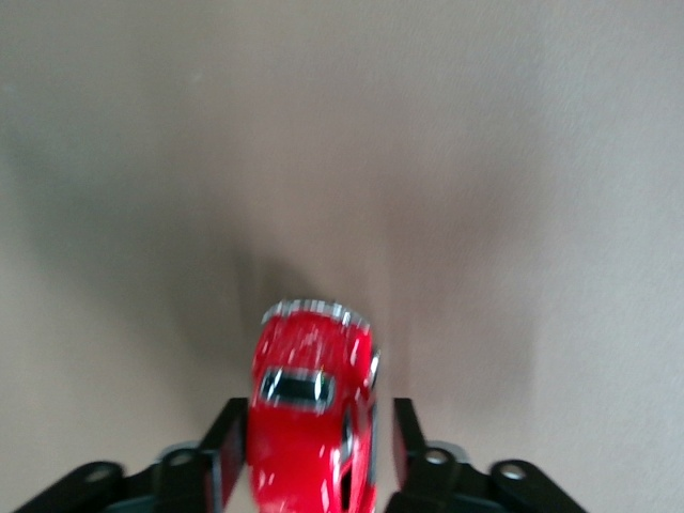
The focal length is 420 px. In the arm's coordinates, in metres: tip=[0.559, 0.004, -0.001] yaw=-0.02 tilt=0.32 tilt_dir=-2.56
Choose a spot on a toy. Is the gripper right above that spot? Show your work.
Toy: at (312, 421)
Where the gripper would land: (319, 417)
Offset right in the image ≈ 0.010 m
Offset up in the image ≈ 0.022 m
Image right, in the arm's axes = (cos(yaw), sin(yaw)) = (cos(-0.02), sin(-0.02)) = (1.000, -0.020)
Image up, in the arm's axes = (-sin(yaw), cos(yaw)) = (0.020, 1.000)
Move = offset right · image right + offset up · image up = 0.010 · (1.000, -0.020) + 0.022 · (0.020, 1.000) = (0.010, 0.022) m
New position = tip + move = (0.559, 0.004) + (0.010, 0.022) = (0.569, 0.026) m
Length of the move = √(0.010² + 0.022²) = 0.024 m
Lined up (within 0.02 m)? 0.024 ≥ 0.02, so no
